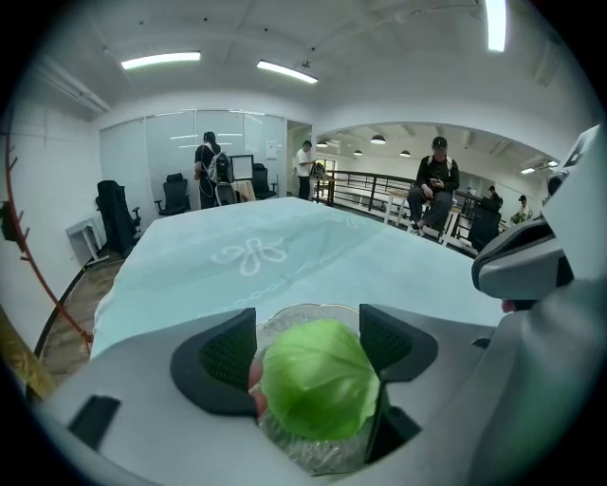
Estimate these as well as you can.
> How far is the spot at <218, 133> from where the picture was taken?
Approx. 89.3 inches
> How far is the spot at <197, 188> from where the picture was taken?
Approx. 96.6 inches
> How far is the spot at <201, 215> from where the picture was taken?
Approx. 20.5 inches
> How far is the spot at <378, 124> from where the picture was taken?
Approx. 90.4 inches
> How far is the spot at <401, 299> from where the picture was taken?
Approx. 7.6 inches
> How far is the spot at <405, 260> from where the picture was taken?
Approx. 11.4 inches
